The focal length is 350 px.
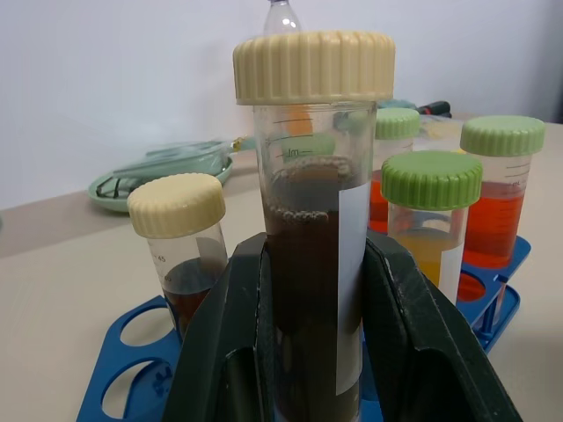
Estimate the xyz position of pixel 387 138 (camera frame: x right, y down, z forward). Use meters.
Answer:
(0.062, -0.043, 0.202)

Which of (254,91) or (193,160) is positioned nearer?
(254,91)

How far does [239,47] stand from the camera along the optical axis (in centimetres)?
6.9

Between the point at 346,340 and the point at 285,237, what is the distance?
3.1cm

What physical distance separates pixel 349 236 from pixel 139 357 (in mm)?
131

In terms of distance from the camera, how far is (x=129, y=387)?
7.47 inches

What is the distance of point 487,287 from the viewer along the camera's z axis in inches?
6.75

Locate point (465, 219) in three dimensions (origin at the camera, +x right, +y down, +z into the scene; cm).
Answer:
(6.8, 0.3, 12.7)

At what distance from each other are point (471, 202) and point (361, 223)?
2.66 inches

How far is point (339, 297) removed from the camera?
7.8 centimetres

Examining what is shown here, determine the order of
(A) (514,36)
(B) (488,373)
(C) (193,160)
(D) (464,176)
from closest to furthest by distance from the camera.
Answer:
(B) (488,373) < (D) (464,176) < (C) (193,160) < (A) (514,36)

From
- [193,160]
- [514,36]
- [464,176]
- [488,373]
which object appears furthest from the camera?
[514,36]

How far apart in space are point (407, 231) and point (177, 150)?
1.403ft

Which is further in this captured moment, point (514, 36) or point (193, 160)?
point (514, 36)

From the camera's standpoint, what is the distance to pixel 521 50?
85.9 centimetres

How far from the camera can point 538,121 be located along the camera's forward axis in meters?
0.165

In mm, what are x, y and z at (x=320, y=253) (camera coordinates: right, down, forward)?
(8, 9, 75)

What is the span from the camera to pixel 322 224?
73mm

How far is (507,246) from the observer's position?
0.595ft

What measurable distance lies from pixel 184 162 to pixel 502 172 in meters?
0.356

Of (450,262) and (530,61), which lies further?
(530,61)

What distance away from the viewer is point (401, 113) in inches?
8.15
